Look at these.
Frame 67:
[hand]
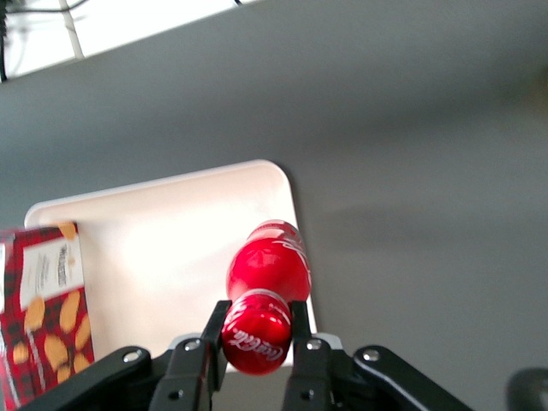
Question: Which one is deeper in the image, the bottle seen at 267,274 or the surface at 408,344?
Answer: the surface at 408,344

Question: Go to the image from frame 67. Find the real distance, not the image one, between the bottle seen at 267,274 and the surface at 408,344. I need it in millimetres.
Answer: approx. 338 millimetres

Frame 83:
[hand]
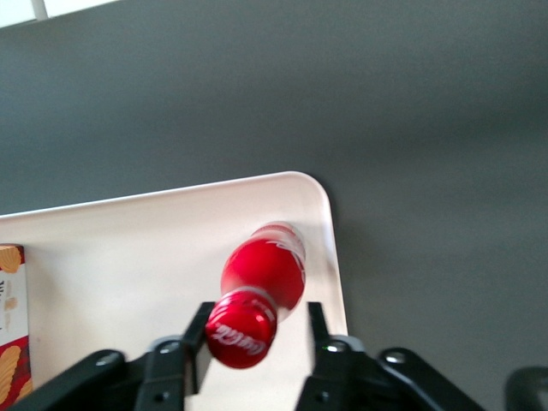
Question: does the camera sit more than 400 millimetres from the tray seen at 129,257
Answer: nope

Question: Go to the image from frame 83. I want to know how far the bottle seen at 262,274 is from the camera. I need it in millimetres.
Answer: approx. 165 millimetres

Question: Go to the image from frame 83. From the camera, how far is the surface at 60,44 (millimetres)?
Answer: approx. 321 millimetres

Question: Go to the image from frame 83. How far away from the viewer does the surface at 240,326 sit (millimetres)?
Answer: approx. 130 millimetres

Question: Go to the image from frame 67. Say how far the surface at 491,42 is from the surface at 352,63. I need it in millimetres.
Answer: approx. 158 millimetres

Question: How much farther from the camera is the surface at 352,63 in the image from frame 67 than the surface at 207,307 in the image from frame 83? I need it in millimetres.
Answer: 250 millimetres

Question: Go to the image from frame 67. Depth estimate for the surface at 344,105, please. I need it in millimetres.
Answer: approx. 402 millimetres

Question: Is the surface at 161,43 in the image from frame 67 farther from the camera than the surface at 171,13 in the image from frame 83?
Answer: yep

